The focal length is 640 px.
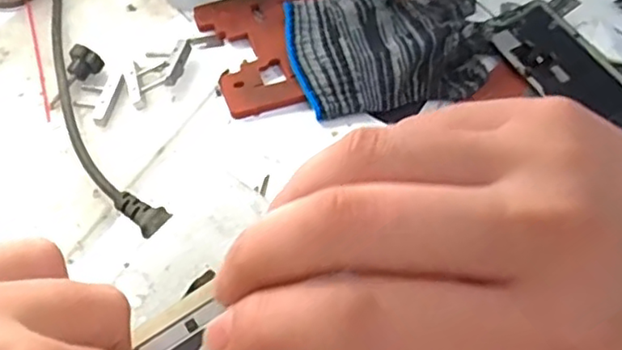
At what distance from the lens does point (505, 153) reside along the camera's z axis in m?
0.154

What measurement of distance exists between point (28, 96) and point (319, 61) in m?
0.204

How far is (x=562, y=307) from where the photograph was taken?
5.24 inches

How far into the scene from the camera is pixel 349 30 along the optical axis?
0.476m

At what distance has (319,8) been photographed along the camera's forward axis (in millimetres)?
488

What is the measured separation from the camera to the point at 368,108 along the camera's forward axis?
460 mm

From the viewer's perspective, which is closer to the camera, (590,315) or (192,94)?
(590,315)

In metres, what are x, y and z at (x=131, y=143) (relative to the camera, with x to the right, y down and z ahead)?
(-0.121, -0.022, 0.426)

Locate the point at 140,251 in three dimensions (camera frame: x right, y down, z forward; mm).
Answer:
(-82, 36, 303)

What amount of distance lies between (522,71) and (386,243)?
1.265 ft

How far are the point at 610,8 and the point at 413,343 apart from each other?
498 mm

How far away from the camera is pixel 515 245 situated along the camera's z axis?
0.137m

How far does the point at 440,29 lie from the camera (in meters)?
0.471

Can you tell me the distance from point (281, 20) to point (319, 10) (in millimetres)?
30

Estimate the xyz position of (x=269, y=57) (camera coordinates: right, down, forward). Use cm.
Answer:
(-3.1, -8.7, 47.3)

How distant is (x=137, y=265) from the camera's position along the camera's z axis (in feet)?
0.980

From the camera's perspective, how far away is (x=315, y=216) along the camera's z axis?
0.144 m

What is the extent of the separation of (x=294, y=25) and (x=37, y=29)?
190 millimetres

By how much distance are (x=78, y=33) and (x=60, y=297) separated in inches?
14.12
